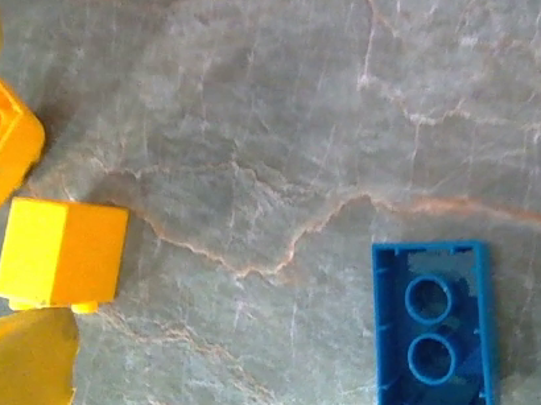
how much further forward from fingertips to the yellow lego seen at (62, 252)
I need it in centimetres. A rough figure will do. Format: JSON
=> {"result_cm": 9}
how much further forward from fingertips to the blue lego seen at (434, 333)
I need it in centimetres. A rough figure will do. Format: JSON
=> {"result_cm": 4}
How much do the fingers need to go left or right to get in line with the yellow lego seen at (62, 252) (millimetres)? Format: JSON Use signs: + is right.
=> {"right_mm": -104}
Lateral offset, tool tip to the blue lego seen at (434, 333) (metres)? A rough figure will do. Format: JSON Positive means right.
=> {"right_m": 0.03}
